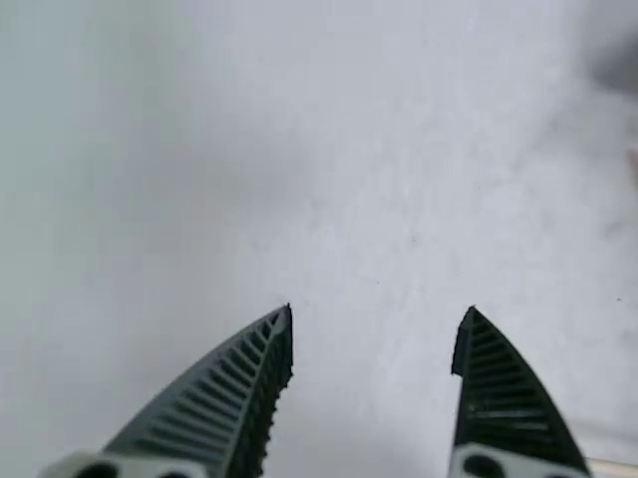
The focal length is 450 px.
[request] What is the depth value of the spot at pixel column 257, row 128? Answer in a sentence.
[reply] Seen from the camera, the spot at pixel column 257, row 128 lies at a depth of 9.3 inches.
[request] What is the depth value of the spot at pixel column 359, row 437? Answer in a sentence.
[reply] Seen from the camera, the spot at pixel column 359, row 437 lies at a depth of 8.9 inches.
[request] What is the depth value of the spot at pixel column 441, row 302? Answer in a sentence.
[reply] Seen from the camera, the spot at pixel column 441, row 302 lies at a depth of 8.6 inches.
